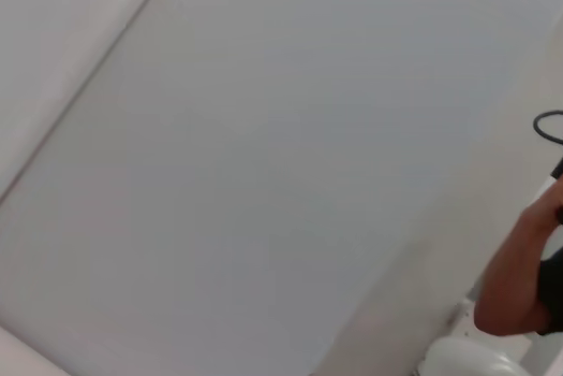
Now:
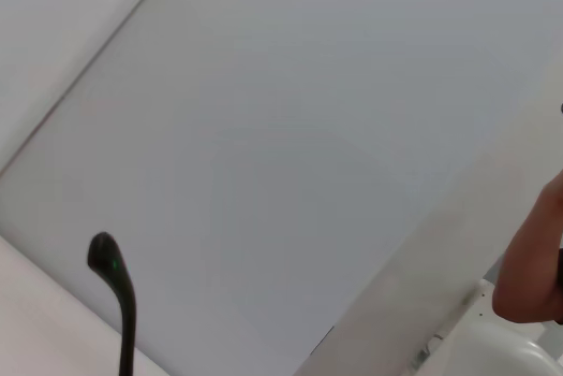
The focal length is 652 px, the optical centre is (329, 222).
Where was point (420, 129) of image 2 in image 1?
[385, 164]
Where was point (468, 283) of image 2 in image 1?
[450, 303]
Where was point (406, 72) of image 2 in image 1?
[367, 110]
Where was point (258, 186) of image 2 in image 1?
[230, 232]
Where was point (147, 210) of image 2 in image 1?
[120, 265]
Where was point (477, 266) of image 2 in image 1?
[457, 287]
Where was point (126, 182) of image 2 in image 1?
[97, 239]
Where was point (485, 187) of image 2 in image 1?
[458, 207]
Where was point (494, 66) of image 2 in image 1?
[451, 97]
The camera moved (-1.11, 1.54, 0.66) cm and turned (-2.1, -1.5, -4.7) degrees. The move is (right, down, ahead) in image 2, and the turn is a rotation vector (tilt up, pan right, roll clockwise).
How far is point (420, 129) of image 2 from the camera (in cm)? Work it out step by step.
In image 1: (385, 164)
Lens distortion: small
With the camera's turn undone = (385, 164) rotated by (2.1, 1.5, 4.7) degrees = (408, 145)
Disparity in y = 145 − 129 = 16 px
Pixels from centre = 145 − 222 = -77 px
Depth = (focal length × move down − pixels from centre × move ahead) ÷ disparity = (652 × 1.54 − (-77) × 0.66) ÷ 16 = (1004.08 − (-50.82)) ÷ 16 = 1054.9 ÷ 16 = 65.9 cm
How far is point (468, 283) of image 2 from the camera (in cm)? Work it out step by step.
In image 1: (450, 303)
Lens distortion: small
With the camera's turn undone = (450, 303) rotated by (2.1, 1.5, 4.7) degrees = (461, 290)
Disparity in x = 461 − 468 = -7 px, too small to triangulate
Depth ≈ 139.1 cm
